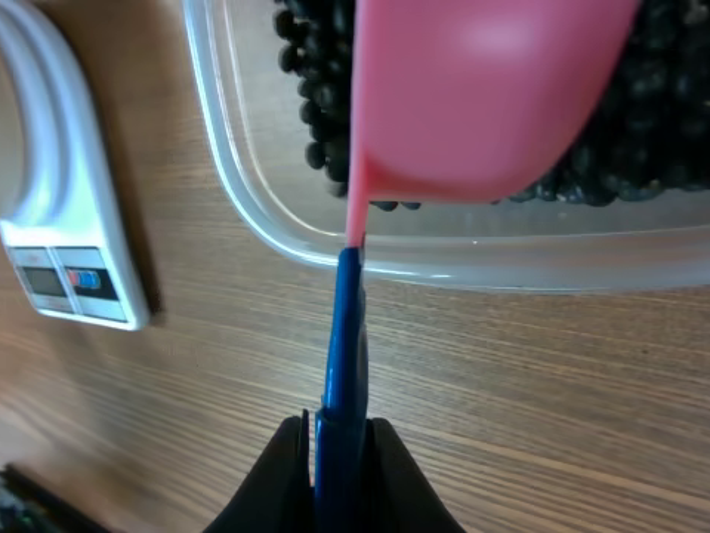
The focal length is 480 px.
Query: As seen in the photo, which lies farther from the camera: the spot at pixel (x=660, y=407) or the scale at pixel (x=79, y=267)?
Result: The scale at pixel (x=79, y=267) is the farther one.
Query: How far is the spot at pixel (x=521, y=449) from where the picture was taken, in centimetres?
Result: Looks like 20.4 centimetres.
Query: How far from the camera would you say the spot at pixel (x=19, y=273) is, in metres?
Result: It's 0.383 metres away.
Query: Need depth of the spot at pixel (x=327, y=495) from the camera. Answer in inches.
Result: Somewhere near 2.9 inches.
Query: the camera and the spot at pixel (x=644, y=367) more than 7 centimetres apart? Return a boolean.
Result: true
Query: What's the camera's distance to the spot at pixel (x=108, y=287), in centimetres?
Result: The spot at pixel (x=108, y=287) sits about 31.2 centimetres away.
